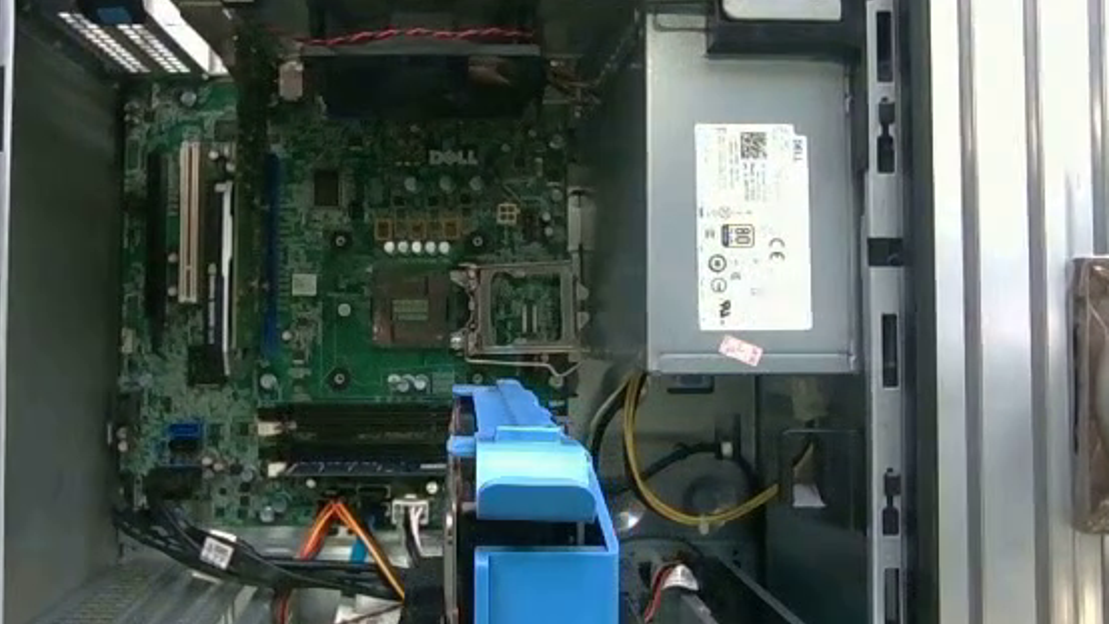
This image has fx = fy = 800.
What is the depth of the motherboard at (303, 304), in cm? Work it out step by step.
Physical size: about 24.4 cm
Opposite edges: (123, 298), (578, 315)
Apparent size = sqrt((578 - 123)^2 + (315 - 298)^2) = 455 px
Distance = focal length * physical size / apparent size = 800 * 24.4 / 455 = 42.9 cm
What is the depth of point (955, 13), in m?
0.465
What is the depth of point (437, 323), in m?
0.432
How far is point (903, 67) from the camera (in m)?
0.289
